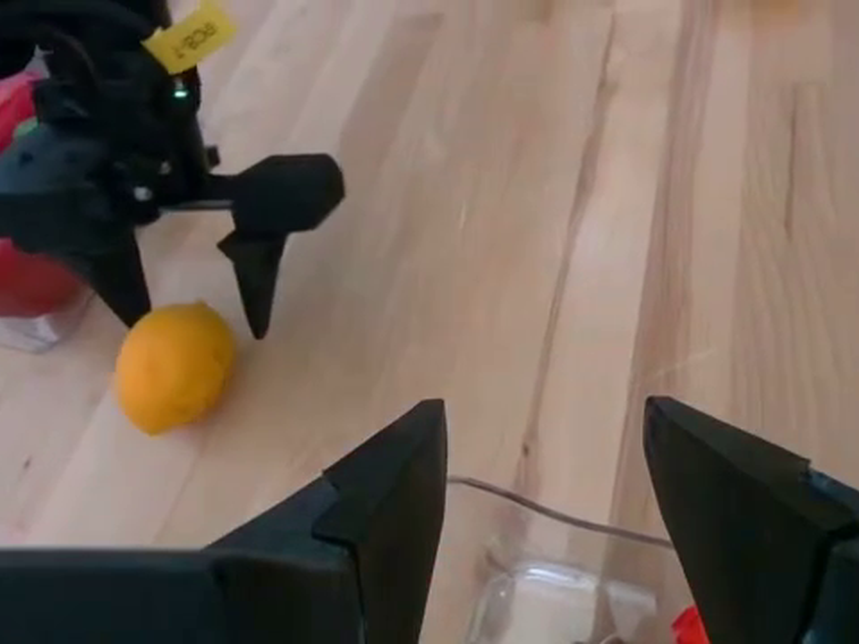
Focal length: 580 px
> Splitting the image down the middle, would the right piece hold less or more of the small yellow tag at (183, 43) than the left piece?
Less
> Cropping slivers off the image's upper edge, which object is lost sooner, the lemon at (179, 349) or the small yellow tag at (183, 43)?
The small yellow tag
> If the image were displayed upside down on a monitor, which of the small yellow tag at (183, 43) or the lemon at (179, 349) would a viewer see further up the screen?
The lemon
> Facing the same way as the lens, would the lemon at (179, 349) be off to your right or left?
Left
